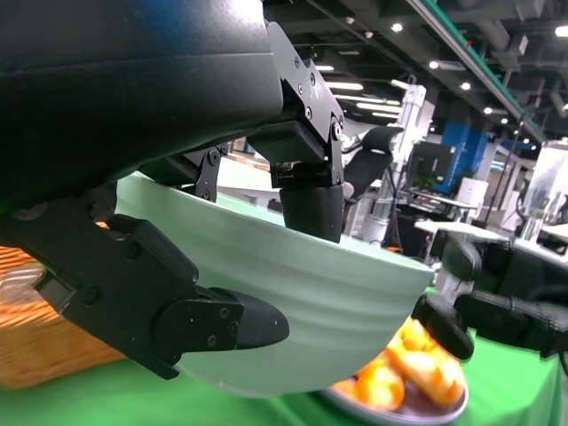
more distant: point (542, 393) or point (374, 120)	point (374, 120)
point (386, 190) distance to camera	2.72 m
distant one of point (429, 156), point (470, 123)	point (470, 123)
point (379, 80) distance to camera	6.15 m
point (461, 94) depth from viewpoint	6.09 m
